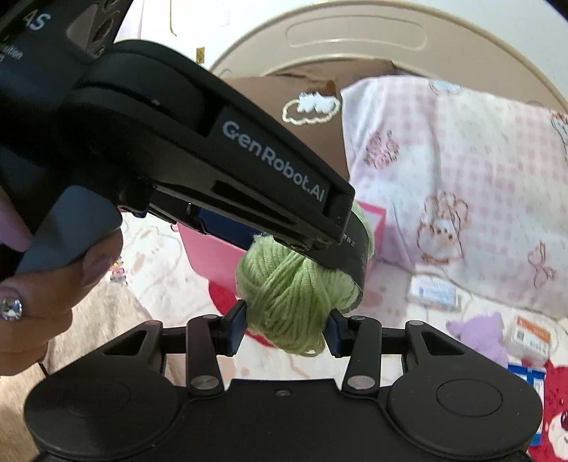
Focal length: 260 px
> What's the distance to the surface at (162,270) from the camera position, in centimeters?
45.3
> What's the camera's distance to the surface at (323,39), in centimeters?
51.4
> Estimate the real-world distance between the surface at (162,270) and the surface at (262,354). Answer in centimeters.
25.3
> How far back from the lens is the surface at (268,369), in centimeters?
30.2
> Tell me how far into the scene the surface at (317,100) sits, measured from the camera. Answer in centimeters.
52.0
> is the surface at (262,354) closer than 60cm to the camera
yes
